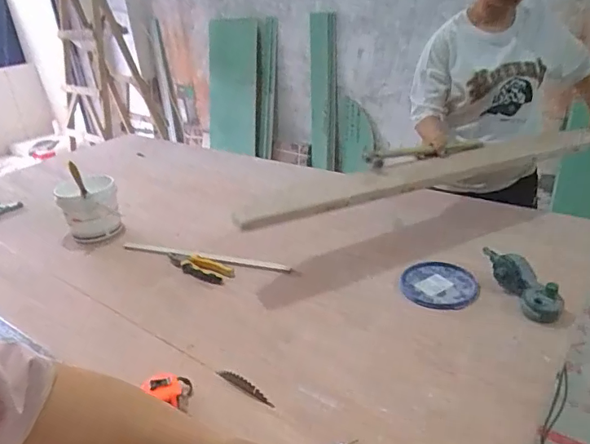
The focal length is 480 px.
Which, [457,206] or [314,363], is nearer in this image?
[314,363]

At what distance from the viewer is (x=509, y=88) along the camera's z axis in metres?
1.384

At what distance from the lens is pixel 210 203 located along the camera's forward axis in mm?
1422

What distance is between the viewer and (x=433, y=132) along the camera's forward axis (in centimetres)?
158.4

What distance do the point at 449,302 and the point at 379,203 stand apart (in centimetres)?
40.2

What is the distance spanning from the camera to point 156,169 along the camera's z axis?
5.923ft

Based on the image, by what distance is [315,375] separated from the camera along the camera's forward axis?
0.804 m

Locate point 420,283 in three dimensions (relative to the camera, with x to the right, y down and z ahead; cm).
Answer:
(26.9, 13.1, 101.7)

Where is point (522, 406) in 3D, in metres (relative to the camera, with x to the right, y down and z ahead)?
(0.344, 0.279, 0.721)

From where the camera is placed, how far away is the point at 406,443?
682 millimetres

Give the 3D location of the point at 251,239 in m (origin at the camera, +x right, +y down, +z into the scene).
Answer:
(-0.114, 0.046, 1.247)

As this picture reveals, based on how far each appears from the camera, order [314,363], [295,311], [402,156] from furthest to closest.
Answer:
[402,156] → [295,311] → [314,363]

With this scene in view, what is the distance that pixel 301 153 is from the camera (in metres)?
2.741

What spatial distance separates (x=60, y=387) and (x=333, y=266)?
29.57 inches

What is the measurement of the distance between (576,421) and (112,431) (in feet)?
5.678

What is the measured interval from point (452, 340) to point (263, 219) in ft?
1.392

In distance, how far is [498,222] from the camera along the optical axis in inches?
49.03

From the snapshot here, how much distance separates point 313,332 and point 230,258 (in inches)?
13.23

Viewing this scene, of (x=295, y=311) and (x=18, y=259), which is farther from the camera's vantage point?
(x=18, y=259)

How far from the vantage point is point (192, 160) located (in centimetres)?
176.9

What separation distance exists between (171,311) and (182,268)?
0.148 meters

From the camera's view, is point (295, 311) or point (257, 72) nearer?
point (295, 311)

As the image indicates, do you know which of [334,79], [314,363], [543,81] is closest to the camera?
[314,363]
